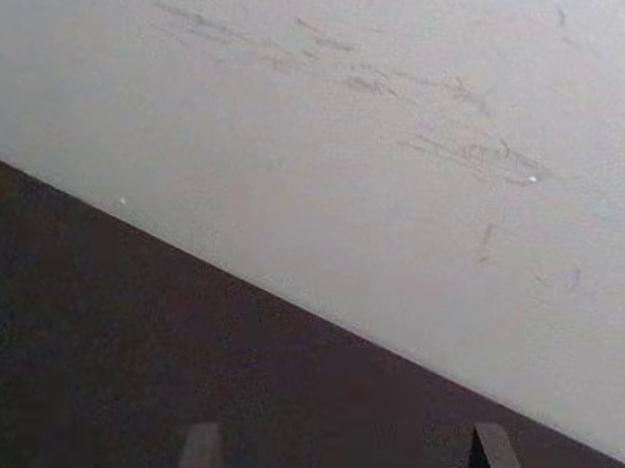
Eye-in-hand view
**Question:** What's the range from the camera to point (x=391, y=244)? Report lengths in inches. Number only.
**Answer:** 16.7

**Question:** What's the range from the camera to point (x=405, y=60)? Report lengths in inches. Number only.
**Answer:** 15.1

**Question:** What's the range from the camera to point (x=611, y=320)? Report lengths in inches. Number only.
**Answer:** 15.7

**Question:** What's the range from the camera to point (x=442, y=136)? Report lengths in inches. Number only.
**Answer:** 15.4

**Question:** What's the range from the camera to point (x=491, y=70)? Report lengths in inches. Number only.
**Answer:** 14.6

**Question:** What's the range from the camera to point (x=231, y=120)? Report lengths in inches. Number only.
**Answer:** 16.9

